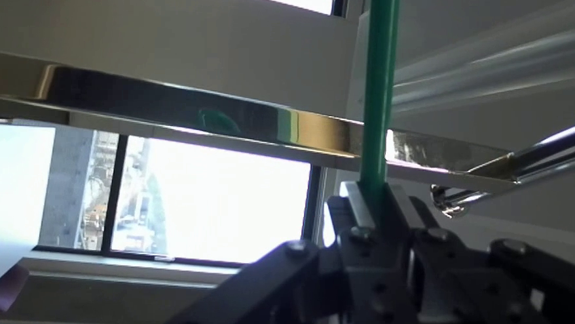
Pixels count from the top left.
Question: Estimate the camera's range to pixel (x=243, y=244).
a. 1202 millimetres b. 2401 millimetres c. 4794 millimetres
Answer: c

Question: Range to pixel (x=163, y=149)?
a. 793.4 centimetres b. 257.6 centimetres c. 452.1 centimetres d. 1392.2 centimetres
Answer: c

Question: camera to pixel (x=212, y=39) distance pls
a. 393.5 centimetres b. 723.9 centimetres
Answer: a

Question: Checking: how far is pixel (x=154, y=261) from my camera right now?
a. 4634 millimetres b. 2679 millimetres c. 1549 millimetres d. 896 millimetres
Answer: a

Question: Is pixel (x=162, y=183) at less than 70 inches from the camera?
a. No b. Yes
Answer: a

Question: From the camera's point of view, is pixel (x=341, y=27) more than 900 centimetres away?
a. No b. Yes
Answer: a

